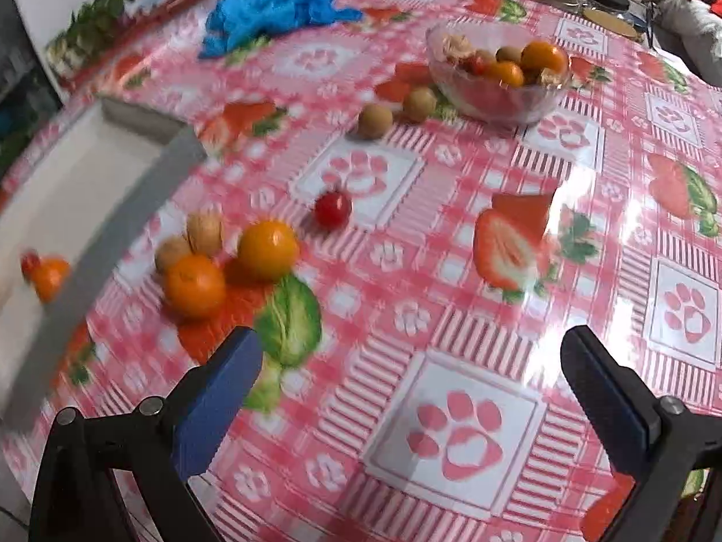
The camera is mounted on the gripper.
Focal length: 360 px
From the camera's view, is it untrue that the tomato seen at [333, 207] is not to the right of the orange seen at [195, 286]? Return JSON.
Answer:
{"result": "yes"}
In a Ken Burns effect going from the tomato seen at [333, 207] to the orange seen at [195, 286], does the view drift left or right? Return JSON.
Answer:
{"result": "left"}
